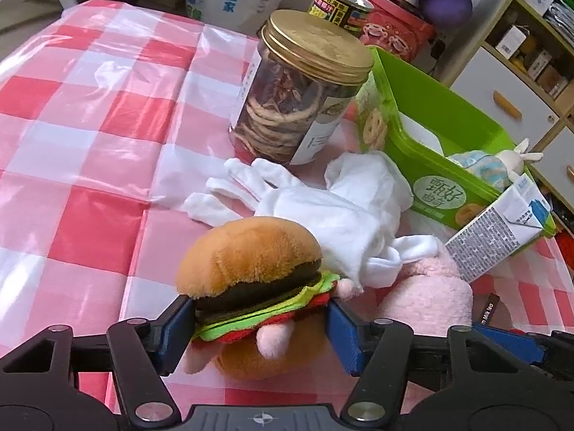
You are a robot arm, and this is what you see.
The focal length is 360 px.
I'm wondering whether the plush hamburger toy near (259,289) is less wide than 0.07m. (yes/no)
Answer: yes
Given the plush hamburger toy near (259,289) and the gold-lidded tin near (336,4), return the one farther from the camera.
Answer: the gold-lidded tin
